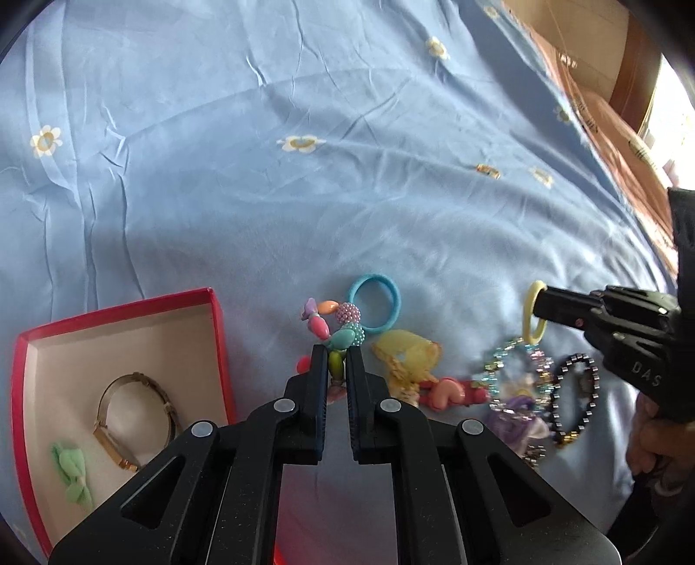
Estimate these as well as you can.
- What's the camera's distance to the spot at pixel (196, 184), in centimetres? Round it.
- approx. 22 cm
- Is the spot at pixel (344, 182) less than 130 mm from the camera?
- nope
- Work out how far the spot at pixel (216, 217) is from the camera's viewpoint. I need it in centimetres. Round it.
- approx. 19 cm
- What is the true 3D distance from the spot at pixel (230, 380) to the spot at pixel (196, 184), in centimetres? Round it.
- approx. 18 cm
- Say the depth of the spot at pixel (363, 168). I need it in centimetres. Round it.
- approx. 23 cm
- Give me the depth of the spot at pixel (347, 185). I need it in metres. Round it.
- approx. 0.22 m
